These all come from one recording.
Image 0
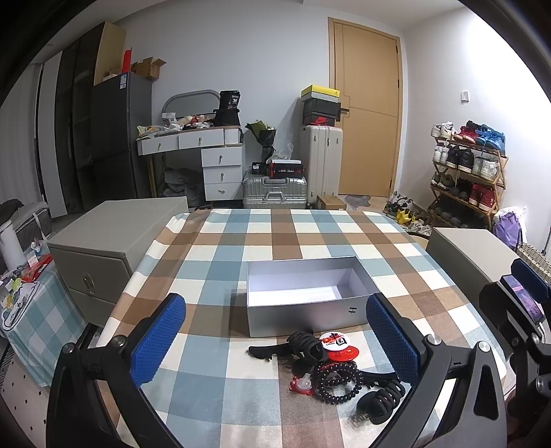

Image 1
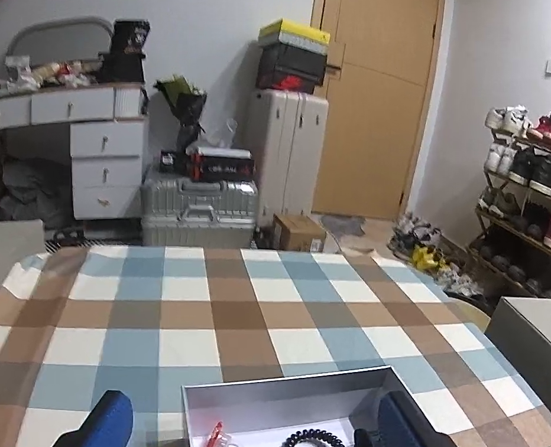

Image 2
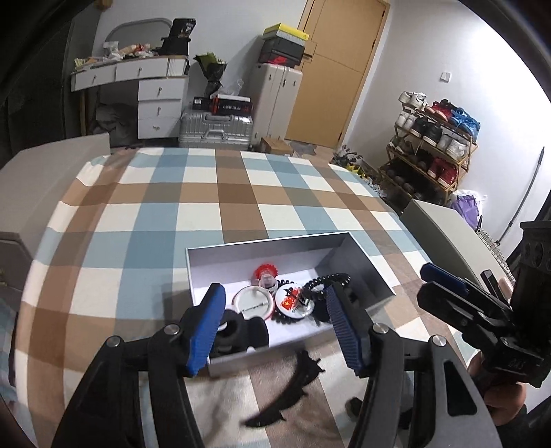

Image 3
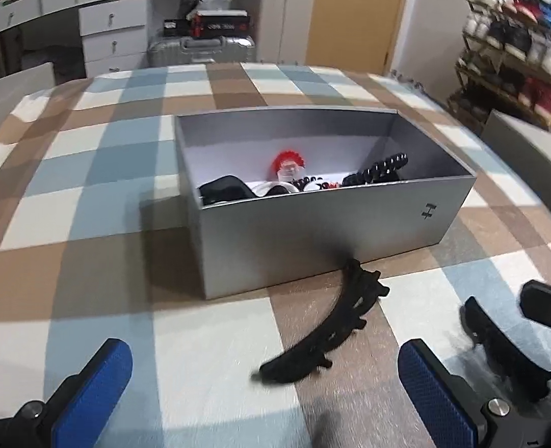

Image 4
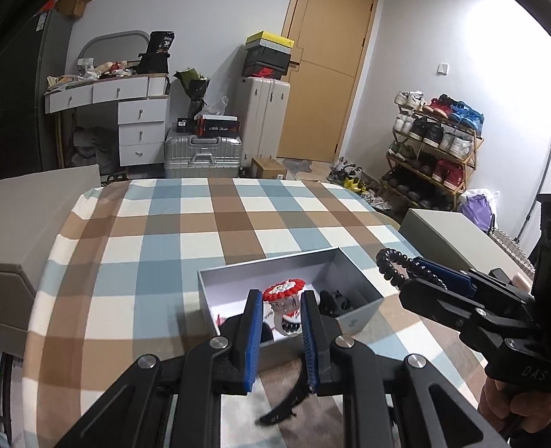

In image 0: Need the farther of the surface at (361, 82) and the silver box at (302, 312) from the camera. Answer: surface at (361, 82)
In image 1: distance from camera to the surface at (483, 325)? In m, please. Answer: 0.807
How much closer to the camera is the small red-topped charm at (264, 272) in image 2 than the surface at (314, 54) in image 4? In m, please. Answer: 1.554
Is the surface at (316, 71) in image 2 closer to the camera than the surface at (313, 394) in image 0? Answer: No.
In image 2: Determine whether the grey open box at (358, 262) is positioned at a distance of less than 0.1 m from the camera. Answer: No.
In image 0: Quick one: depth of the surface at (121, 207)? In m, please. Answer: 0.596
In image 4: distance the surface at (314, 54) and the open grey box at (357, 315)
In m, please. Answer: 2.300
